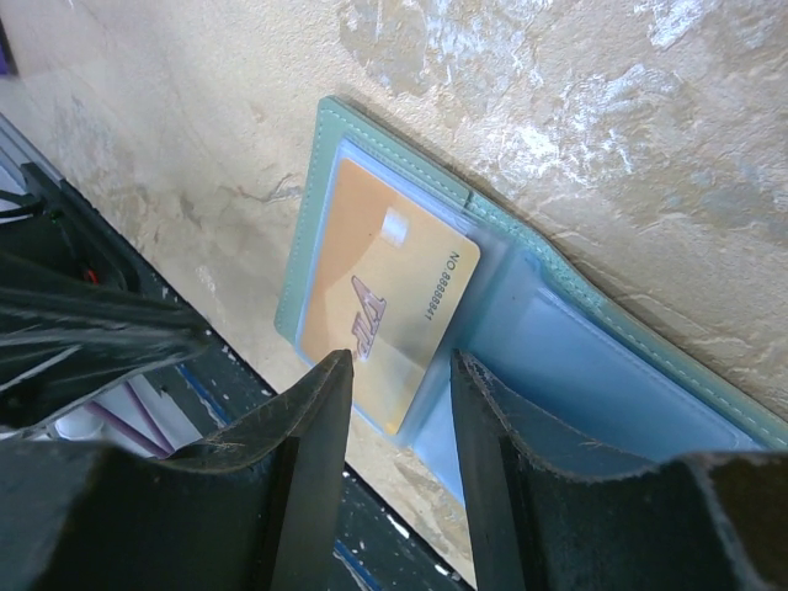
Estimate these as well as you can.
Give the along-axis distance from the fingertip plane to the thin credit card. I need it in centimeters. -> 2.1
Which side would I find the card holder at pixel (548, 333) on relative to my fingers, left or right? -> right
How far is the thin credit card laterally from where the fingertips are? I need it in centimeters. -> left: 0.1
